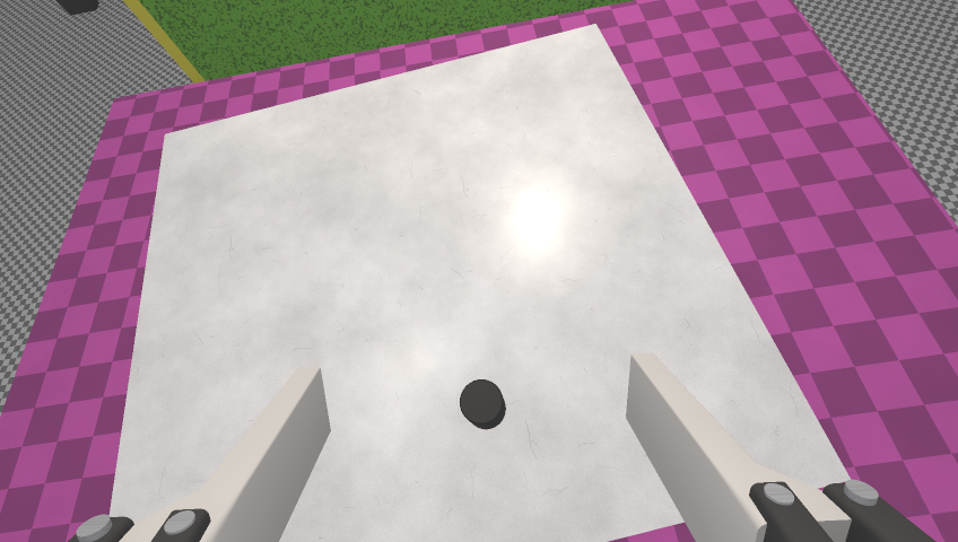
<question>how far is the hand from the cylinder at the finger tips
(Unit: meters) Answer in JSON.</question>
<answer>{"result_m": 0.099}</answer>
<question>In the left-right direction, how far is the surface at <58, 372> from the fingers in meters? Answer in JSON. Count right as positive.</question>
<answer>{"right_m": -0.294}</answer>
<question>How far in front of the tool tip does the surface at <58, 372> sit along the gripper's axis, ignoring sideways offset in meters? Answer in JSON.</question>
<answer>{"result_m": 0.156}</answer>
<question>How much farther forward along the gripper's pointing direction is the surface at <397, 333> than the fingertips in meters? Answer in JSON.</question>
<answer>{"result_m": 0.140}</answer>
